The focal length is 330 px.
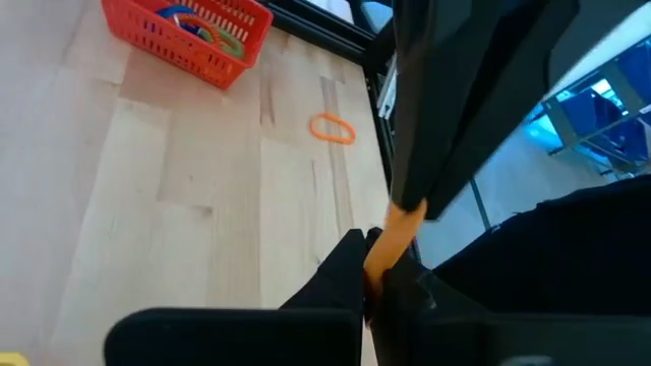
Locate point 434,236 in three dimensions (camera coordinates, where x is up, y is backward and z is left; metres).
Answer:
(-0.260, -1.697, -0.548)

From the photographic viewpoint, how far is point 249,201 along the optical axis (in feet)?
1.077

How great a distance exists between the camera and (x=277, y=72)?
1.437 feet

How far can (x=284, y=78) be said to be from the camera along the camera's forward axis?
43.9 cm

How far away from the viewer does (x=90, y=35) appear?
1.035 ft

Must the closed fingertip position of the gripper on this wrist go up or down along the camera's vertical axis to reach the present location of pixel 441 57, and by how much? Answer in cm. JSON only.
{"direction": "up", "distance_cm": 5.0}

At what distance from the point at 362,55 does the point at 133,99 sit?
1.208ft

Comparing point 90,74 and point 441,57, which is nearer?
point 441,57

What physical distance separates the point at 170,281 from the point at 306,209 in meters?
0.152

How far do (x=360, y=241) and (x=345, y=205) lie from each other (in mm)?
302

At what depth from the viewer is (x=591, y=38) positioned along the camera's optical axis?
0.073 metres

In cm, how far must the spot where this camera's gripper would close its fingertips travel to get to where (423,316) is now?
5.4

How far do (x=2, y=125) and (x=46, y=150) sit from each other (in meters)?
0.032

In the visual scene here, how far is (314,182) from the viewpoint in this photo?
0.386 meters

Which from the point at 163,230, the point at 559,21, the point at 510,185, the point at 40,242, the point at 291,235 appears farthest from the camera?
the point at 510,185

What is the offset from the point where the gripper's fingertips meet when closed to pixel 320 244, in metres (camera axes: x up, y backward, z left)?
(-0.043, -0.242, 0.018)

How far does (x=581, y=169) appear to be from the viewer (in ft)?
10.621

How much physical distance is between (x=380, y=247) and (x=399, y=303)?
2.3 cm

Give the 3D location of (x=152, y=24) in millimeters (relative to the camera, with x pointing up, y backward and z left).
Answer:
(153, -310, 168)

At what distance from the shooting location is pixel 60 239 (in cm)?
23.2

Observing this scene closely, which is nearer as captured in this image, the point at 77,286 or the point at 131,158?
the point at 77,286

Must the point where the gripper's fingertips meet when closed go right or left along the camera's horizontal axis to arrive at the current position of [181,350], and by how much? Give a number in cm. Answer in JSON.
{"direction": "left", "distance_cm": 2.7}

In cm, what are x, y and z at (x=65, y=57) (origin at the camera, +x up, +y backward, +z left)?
(11.6, -29.3, 23.6)

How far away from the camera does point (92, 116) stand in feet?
0.926

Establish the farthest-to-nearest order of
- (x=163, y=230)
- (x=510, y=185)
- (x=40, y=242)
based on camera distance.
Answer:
(x=510, y=185)
(x=163, y=230)
(x=40, y=242)

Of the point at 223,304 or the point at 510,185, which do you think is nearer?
the point at 223,304

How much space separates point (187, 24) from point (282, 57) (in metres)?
0.131
